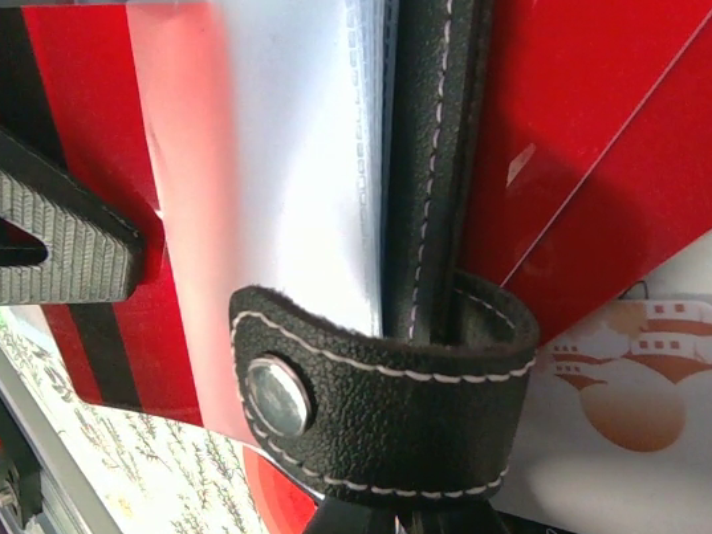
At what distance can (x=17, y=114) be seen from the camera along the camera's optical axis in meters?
0.11

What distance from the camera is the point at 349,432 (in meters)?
0.06

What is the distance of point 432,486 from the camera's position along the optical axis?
6.2 cm

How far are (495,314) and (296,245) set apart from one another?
33 millimetres

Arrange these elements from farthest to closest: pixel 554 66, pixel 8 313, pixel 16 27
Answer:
pixel 8 313 → pixel 16 27 → pixel 554 66

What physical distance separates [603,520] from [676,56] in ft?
0.20

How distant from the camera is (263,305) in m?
0.06

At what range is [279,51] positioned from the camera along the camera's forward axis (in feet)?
0.25

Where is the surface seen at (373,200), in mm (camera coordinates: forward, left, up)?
(74, -2, 9)

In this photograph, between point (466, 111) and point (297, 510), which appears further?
point (297, 510)

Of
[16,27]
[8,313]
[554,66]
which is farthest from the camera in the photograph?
[8,313]

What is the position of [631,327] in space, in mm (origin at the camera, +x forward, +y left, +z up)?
(66, -33, -7)

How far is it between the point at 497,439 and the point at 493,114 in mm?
38

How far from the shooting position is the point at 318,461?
0.06 metres

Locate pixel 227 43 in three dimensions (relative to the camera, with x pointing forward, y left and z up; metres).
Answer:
(0.084, 0.018, 0.033)

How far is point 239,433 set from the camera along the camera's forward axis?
120 millimetres

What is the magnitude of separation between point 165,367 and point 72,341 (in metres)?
0.02

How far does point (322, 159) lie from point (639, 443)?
0.181 feet

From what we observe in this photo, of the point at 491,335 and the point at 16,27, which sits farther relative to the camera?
the point at 16,27

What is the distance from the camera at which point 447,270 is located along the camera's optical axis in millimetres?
73

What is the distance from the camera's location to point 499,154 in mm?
68

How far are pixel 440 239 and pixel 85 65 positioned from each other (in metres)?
0.07

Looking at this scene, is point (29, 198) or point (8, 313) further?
point (8, 313)
